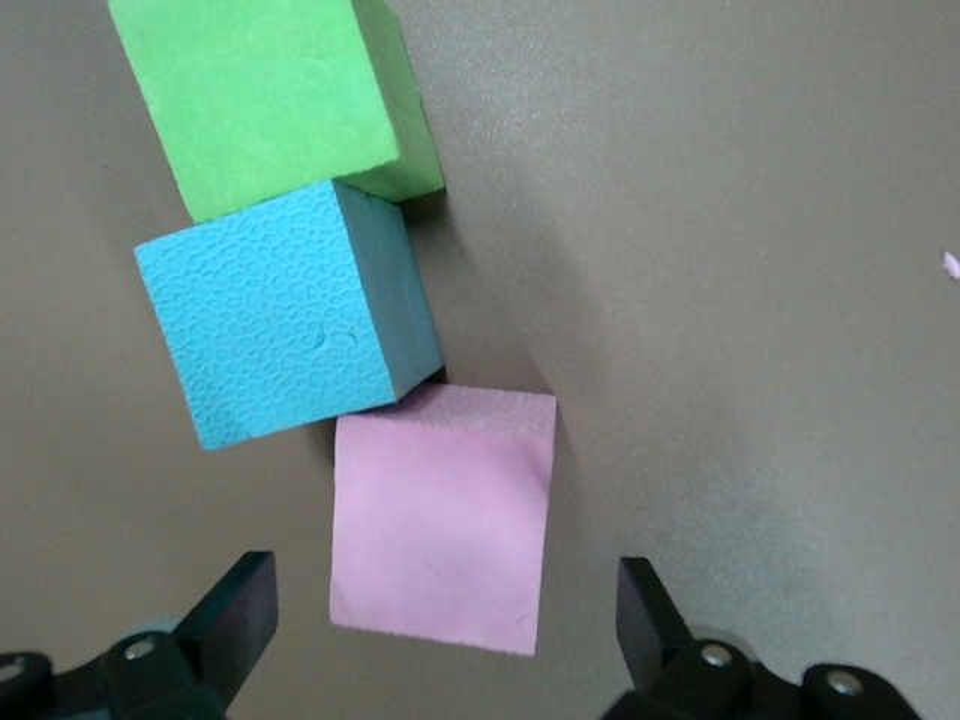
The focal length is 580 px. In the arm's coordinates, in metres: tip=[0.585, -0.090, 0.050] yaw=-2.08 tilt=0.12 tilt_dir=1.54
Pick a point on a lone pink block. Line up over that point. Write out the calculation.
Lone pink block: pixel (443, 518)
Spot straight below the gripper: (448, 586)
Gap right in the image: about 0.000 m
Gap up in the image: about 0.023 m
Image right, in the arm's axes = (cos(yaw), sin(yaw)) = (cos(-2.08), sin(-2.08)) = (-0.487, -0.873)
Image up, in the arm's axes = (-sin(yaw), cos(yaw)) = (0.873, -0.487)
Move = gap right * image right + gap up * image up = 0.000 * (-0.487, -0.873) + 0.023 * (0.873, -0.487) = (0.020, -0.011) m
New position = tip + move = (0.585, -0.090) + (0.020, -0.011) = (0.605, -0.101) m
Distance to move = sqrt(0.020^2 + (-0.011)^2) = 0.023 m
Lined up before moving (within 0.02 m)? 0.023 >= 0.02, so no
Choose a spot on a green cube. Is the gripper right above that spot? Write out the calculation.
Green cube: pixel (263, 96)
Spot straight below the gripper: (448, 586)
Gap right in the image: about -0.043 m
Gap up in the image: about 0.133 m
Image right, in the arm's axes = (cos(yaw), sin(yaw)) = (cos(-2.08), sin(-2.08)) = (-0.487, -0.873)
Image up, in the arm's axes = (-sin(yaw), cos(yaw)) = (0.873, -0.487)
Move = gap right * image right + gap up * image up = -0.043 * (-0.487, -0.873) + 0.133 * (0.873, -0.487) = (0.137, -0.027) m
New position = tip + move = (0.585, -0.090) + (0.137, -0.027) = (0.722, -0.117) m
Distance to move = sqrt(0.137^2 + (-0.027)^2) = 0.140 m
Lined up (within 0.02 m)? 0.140 >= 0.02, so no
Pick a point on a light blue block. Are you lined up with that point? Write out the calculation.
Light blue block: pixel (285, 317)
Spot straight below the gripper: (448, 586)
Gap right in the image: about -0.040 m
Gap up in the image: about 0.077 m
Image right, in the arm's axes = (cos(yaw), sin(yaw)) = (cos(-2.08), sin(-2.08)) = (-0.487, -0.873)
Image up, in the arm's axes = (-sin(yaw), cos(yaw)) = (0.873, -0.487)
Move = gap right * image right + gap up * image up = -0.040 * (-0.487, -0.873) + 0.077 * (0.873, -0.487) = (0.087, -0.003) m
New position = tip + move = (0.585, -0.090) + (0.087, -0.003) = (0.672, -0.093) m
Distance to move = sqrt(0.087^2 + (-0.003)^2) = 0.087 m
Lined up (within 0.02 m)? 0.087 >= 0.02, so no
